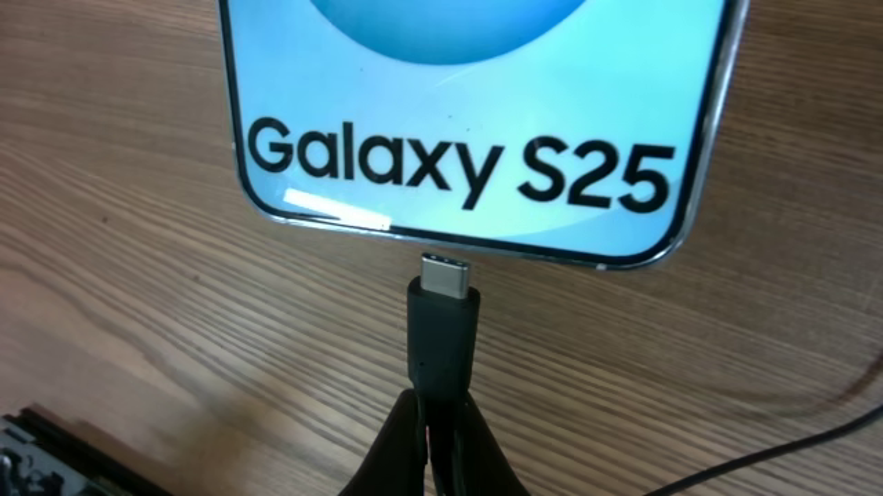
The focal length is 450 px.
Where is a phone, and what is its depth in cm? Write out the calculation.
Pixel: (476, 126)
Edge pixels: (233, 135), (715, 135)
Size in pixels = 715 − 233 = 482 px
Physical size ≈ 7.0 cm
Distance from the camera = focal length × physical size ÷ size in pixels = 450 × 7.0 ÷ 482 = 6.5 cm
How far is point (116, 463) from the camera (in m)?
0.374
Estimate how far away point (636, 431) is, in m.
0.239
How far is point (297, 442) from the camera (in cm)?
31.2
